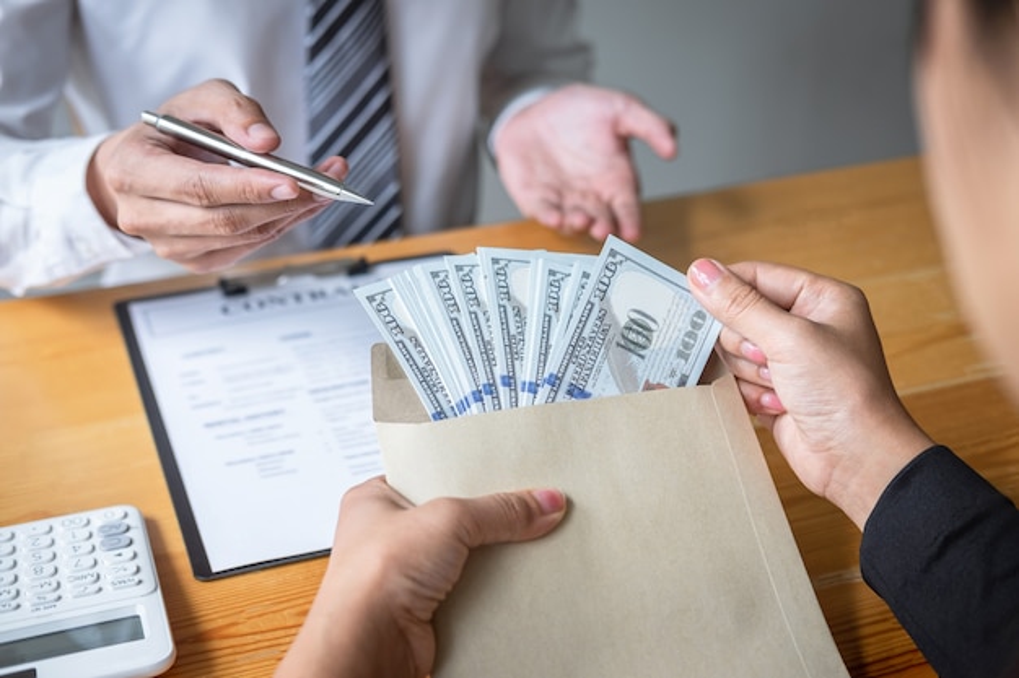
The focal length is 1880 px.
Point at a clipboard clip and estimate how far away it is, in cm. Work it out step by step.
Location: (292, 273)
Opposite edges: (220, 286), (367, 262)
Apparent size = √((367 - 220)² + (286 - 262)²) = 149 px
Actual size ≈ 9.9 cm
Depth = focal length · actual size / apparent size = 1880 · 9.9 / 149 = 124.9 cm
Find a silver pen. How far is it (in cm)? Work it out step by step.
Location: (253, 158)
Opposite edges: (142, 114), (373, 204)
Apparent size = √((373 - 142)² + (204 - 114)²) = 248 px
Actual size ≈ 14.4 cm
Depth = focal length · actual size / apparent size = 1880 · 14.4 / 248 = 109.2 cm
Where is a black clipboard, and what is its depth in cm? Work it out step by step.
Location: (199, 418)
Opposite edges: (228, 574), (271, 272)
Apparent size = √((271 - 228)² + (574 - 272)²) = 305 px
Actual size ≈ 18.7 cm
Depth = focal length · actual size / apparent size = 1880 · 18.7 / 305 = 115.3 cm
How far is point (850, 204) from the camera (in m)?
1.358
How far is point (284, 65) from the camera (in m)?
1.359
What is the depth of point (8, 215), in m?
1.224
